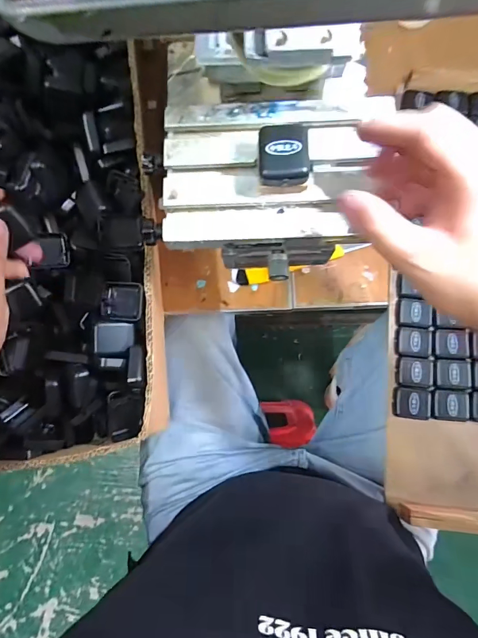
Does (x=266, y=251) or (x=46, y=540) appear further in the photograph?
(x=46, y=540)

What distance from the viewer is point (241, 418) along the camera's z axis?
1.900 ft

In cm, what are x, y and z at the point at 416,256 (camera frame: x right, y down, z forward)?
(10.6, -3.7, 22.7)

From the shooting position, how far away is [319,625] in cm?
22.4

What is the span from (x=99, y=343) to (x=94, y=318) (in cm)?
2.9

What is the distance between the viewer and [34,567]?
107.4 centimetres

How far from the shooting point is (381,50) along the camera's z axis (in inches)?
22.84

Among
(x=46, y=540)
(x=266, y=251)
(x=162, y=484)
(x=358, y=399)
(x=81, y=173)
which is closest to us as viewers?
(x=266, y=251)

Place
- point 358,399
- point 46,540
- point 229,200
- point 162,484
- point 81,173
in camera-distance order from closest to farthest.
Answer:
point 229,200, point 81,173, point 162,484, point 358,399, point 46,540

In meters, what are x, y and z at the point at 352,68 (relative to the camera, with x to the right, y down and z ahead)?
(0.120, -0.266, 0.403)

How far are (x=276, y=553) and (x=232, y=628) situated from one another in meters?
0.081

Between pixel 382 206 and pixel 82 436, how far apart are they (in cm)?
37.3

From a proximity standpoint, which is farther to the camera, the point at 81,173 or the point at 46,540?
the point at 46,540

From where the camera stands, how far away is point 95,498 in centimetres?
110.6

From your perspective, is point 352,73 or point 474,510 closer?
point 352,73

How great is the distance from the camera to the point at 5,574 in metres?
1.070

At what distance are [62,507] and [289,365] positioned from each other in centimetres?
78.6

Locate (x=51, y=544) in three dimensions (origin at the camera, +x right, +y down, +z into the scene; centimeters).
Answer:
(-53.7, 64.5, 108.8)

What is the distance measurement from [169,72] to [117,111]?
0.240ft

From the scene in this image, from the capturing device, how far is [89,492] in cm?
110.5

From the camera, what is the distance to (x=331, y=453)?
562mm

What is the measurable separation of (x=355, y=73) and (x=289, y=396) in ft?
3.078

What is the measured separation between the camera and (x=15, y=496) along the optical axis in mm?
1108
